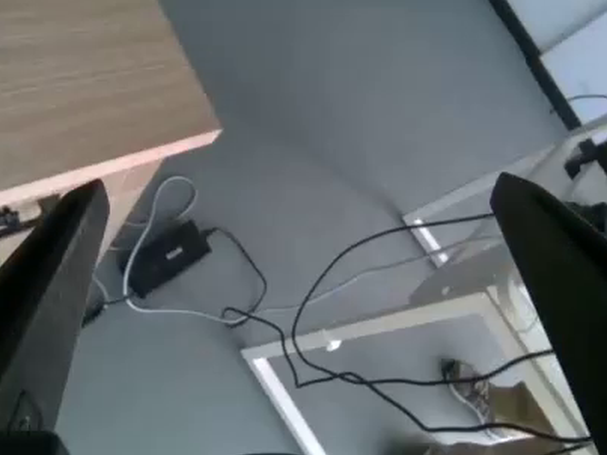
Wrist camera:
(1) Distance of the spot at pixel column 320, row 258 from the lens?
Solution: About 138.3 cm
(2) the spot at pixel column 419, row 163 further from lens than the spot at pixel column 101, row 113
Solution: Yes
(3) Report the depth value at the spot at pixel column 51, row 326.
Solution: About 8.1 cm
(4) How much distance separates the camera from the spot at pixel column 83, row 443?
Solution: About 92.1 cm
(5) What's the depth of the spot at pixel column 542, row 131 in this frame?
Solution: About 220.2 cm
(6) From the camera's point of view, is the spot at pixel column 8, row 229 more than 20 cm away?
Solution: Yes
